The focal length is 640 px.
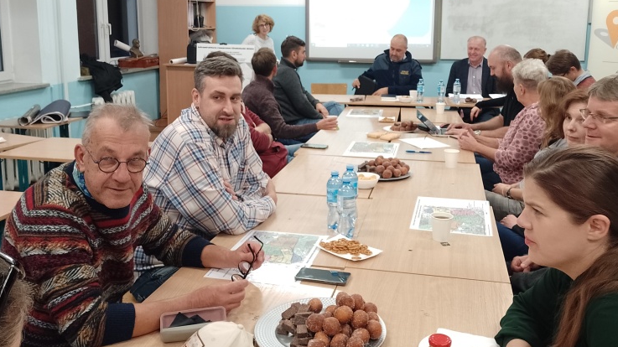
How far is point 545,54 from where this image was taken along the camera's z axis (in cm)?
588

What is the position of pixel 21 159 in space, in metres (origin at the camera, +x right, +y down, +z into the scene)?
(-2.08, -0.10, 4.69)

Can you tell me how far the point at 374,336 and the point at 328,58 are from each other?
25.4ft

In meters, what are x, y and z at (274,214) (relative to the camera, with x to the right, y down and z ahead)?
(-0.15, 0.18, 2.87)

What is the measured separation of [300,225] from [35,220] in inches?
47.0

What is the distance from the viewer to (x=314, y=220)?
278 cm

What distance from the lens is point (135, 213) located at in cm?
217

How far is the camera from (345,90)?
7.86 meters

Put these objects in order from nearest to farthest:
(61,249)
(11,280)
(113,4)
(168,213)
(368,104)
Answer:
(11,280) → (61,249) → (168,213) → (368,104) → (113,4)

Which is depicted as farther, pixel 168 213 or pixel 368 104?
pixel 368 104

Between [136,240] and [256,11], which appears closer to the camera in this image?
[136,240]

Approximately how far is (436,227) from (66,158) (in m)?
2.76

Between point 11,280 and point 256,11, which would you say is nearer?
point 11,280

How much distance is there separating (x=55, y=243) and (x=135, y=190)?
300mm

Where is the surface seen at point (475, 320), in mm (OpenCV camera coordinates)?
(483, 425, 1824)

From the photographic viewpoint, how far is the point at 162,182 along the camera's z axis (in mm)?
2707

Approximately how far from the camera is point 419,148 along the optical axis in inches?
172

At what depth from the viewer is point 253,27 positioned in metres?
8.71

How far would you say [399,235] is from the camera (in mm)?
2587

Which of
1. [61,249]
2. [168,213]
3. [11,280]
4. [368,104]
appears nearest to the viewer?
[11,280]

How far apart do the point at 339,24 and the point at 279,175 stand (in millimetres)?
5804

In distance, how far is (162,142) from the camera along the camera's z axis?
2.75 m

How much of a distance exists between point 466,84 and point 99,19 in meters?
4.50
